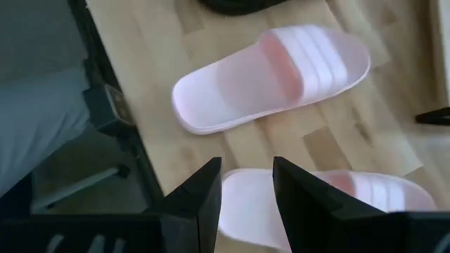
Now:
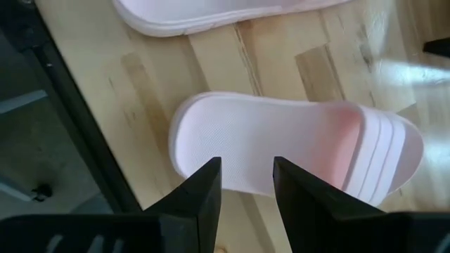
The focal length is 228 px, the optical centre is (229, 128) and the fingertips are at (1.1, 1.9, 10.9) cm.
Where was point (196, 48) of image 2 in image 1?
[228, 138]
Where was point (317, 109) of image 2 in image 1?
[323, 175]
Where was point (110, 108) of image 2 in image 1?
[171, 183]
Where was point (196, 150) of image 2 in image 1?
[232, 213]
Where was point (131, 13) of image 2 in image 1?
[187, 123]
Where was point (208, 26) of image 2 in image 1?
[235, 125]
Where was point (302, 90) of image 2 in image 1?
[310, 160]
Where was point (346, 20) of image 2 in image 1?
[339, 108]
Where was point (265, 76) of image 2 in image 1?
[279, 152]
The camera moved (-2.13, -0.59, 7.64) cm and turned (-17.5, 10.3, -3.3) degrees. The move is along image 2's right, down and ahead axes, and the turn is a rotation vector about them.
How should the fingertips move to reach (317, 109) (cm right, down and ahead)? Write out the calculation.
Same point in image 1: (323, 175)
Lens distortion: small
Without the rotation = (323, 175) rotated by (17.5, -10.3, 3.3) degrees = (276, 108)
Shift in x = 276 - 317 = -41 px
Pixels from centre = 276 - 229 = 47 px
Depth = (focal length * move right - pixels from centre * move ahead) / shift = (228 * (-2.13) - 47 * 7.64) / (-41) = (-485.64 - 359.08) / (-41) = -844.72 / (-41) = 20.6 cm
Right of the camera = (x - centre x) * depth / focal length = (317 - 229) * 20.6 / 228 = 8.0 cm
Down from the camera = (y - centre y) * depth / focal length = (109 - 128) * 20.6 / 228 = -1.7 cm
From the fingertips = (right, down, depth) - fingertips = (8.0, -1.7, 20.6) - (1.1, 1.9, 10.9) = (6.9, -3.6, 9.7) cm
Is that point where the fingertips would close? no
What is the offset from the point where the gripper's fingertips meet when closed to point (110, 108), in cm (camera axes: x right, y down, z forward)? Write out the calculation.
Same point in image 1: (171, 183)
Lens distortion: small, but the shift is too small to rely on once the turn is undone
Estimated depth: about 18.2 cm
Right of the camera = (x - centre x) * depth / focal length = (110 - 229) * 18.2 / 228 = -9.5 cm
Down from the camera = (y - centre y) * depth / focal length = (108 - 128) * 18.2 / 228 = -1.6 cm
From the fingertips = (right, down, depth) - fingertips = (-9.5, -1.6, 18.2) - (1.1, 1.9, 10.9) = (-10.6, -3.5, 7.3) cm
Is that point where the fingertips would close? no
